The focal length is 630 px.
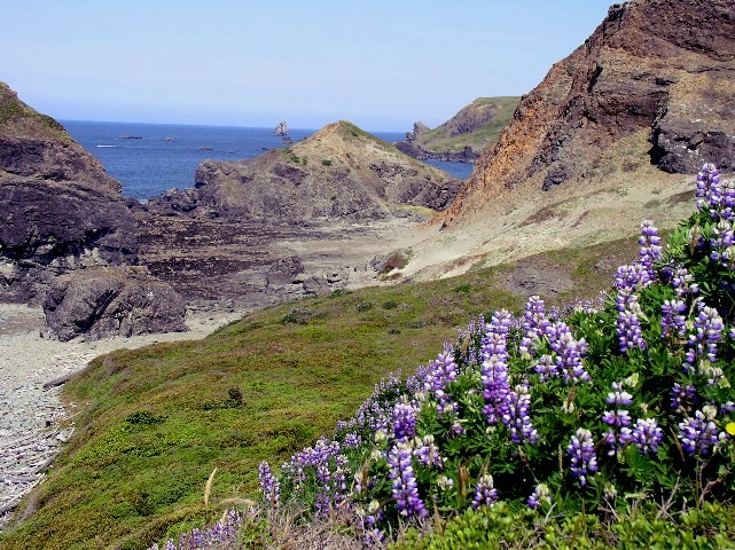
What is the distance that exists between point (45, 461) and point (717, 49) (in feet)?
187

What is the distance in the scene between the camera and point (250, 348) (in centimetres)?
2830

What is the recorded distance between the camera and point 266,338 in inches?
1210

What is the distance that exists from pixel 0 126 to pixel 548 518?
235ft

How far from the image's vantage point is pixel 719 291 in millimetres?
5777

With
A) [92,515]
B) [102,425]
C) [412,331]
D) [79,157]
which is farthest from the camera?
[79,157]

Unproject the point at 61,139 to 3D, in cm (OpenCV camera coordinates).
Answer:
(-3205, -1423, 6644)

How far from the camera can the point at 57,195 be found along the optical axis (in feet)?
190

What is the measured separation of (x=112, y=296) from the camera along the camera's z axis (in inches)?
1795

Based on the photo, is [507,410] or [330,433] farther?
[330,433]

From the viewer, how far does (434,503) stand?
5.01 m

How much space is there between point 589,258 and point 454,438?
3105 centimetres

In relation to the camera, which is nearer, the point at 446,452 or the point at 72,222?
the point at 446,452

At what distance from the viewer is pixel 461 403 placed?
5762 mm

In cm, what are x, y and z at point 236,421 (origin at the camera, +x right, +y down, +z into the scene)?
(-392, 439, 1905)

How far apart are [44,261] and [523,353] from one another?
191ft

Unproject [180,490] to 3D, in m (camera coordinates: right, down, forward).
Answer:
(-4.42, 5.12, 15.02)

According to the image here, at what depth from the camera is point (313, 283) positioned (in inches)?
2313

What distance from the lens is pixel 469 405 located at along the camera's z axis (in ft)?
18.3

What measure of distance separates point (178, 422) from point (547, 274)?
2144 centimetres

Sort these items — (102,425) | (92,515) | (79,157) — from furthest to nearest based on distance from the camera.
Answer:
(79,157) > (102,425) > (92,515)

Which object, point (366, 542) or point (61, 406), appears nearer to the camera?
point (366, 542)

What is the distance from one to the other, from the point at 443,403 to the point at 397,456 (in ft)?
2.58
